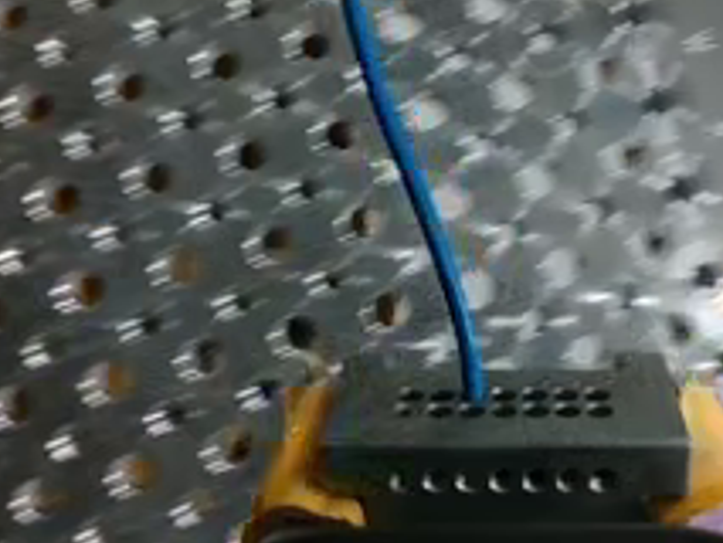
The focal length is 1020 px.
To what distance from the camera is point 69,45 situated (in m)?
0.22

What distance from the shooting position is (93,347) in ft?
0.73

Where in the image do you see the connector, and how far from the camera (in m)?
(510, 419), 0.113 m

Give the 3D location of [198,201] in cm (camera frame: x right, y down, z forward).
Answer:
(-3.4, -1.5, 22.2)

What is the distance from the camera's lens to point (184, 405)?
0.22 meters

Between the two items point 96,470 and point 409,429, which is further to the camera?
point 96,470

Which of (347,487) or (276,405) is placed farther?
(276,405)

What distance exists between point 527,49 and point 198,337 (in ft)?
0.31

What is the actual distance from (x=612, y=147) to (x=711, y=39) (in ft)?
0.11

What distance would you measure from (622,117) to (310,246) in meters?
0.07

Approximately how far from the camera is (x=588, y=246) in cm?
21.8

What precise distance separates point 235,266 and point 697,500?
5.21 inches

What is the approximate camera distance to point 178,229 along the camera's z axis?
0.22 metres

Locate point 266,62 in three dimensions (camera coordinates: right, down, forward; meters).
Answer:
(-0.020, -0.044, 0.222)

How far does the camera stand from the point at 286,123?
22.1cm

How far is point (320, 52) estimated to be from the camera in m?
0.22

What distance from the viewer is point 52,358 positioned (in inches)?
8.75
